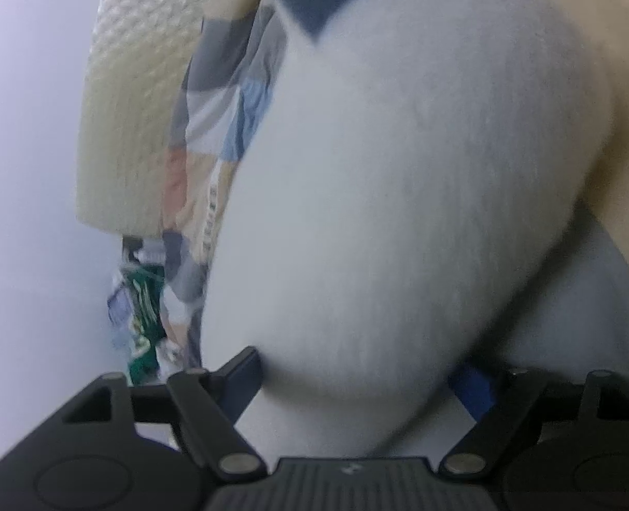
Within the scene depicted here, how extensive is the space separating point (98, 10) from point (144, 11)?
0.16 meters

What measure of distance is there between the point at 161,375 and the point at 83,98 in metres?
1.01

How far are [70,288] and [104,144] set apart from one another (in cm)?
58.4

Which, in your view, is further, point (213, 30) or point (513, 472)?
point (213, 30)

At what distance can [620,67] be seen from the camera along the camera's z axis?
80 millimetres

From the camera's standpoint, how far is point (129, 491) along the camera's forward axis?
0.157 ft

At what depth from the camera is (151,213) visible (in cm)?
121.6

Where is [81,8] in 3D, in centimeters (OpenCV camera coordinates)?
(-77.6, -79.5, 89.3)

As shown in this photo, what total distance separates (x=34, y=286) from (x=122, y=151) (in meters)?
0.67

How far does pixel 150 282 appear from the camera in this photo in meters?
1.38

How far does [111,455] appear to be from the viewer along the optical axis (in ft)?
0.18

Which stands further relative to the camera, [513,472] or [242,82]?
[242,82]

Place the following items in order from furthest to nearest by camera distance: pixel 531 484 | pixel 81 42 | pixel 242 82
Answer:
1. pixel 81 42
2. pixel 242 82
3. pixel 531 484

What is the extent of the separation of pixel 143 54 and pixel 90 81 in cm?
19.0

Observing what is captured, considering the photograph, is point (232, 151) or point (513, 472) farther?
point (232, 151)

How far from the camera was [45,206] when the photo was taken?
1147mm

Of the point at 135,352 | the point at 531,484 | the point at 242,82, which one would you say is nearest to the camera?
the point at 531,484

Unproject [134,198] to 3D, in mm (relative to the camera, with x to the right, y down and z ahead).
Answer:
(-600, -192, 1178)

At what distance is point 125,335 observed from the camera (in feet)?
4.39

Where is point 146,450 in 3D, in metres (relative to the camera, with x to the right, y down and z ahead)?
(-0.031, 0.034, 0.059)

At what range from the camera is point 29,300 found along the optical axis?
1.24 m

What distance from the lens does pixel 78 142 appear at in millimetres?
1053

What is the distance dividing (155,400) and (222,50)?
72.1 centimetres
